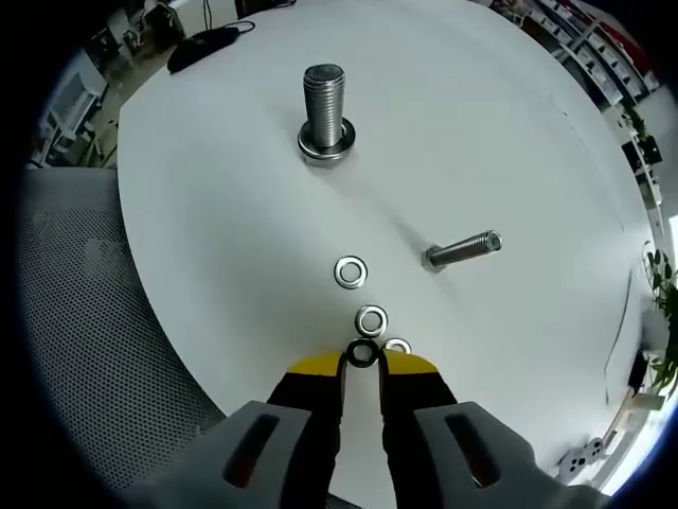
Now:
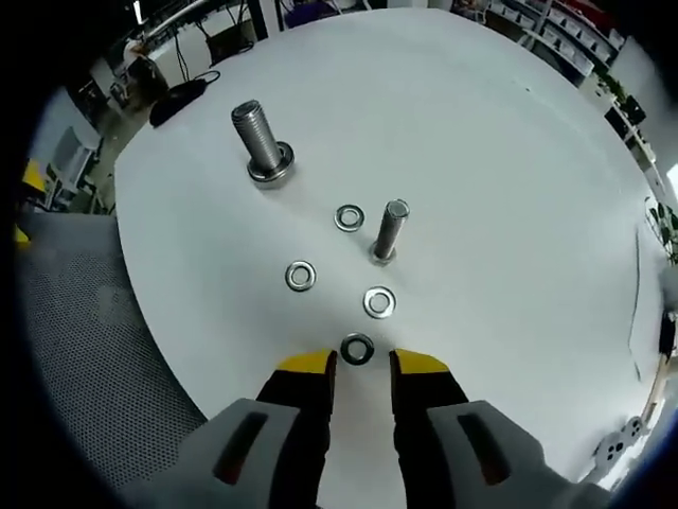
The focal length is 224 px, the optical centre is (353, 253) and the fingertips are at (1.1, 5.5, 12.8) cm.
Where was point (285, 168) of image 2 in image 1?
[346, 149]
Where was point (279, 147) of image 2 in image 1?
[341, 125]
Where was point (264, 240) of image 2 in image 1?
[309, 226]
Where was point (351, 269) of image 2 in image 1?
[402, 273]
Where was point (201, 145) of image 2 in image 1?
[230, 101]
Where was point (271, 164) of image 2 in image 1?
[329, 142]
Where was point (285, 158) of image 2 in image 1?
[345, 138]
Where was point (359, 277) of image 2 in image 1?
[410, 282]
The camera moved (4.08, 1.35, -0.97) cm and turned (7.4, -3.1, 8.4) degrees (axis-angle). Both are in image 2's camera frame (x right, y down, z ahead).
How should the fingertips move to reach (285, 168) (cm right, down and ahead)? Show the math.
In image 1: (346, 149)
Lens distortion: small
Corrected for the turn = (346, 149) rotated by (-7.4, 3.1, -8.4) degrees = (346, 184)
Parallax in x = 346 - 285 = 61 px
Pixels from centre = 346 - 353 = -7 px
Depth = (focal length * move right - pixels from centre * move ahead) / parallax = (224 * 4.08 - (-7) * (-0.97)) / 61 = (913.92 - 6.79) / 61 = 907.13 / 61 = 14.9 cm
Right of the camera: about -4.9 cm
Down from the camera: about -6.2 cm
From the fingertips = (right, down, depth) - fingertips = (-4.9, -6.2, 14.9) - (1.1, 5.5, 12.8) = (-6.0, -11.7, 2.1) cm
Would the fingertips close on that exact spot? no
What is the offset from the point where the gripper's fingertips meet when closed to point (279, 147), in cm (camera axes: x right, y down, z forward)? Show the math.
In image 1: (341, 125)
Lens distortion: too large to triangulate
Estimated depth: about 14.6 cm
Right of the camera: about -5.5 cm
Down from the camera: about -7.8 cm
From the fingertips = (right, down, depth) - fingertips = (-5.5, -7.8, 14.6) - (1.1, 5.5, 12.8) = (-6.6, -13.3, 1.8) cm
Would the fingertips close on that exact spot? no
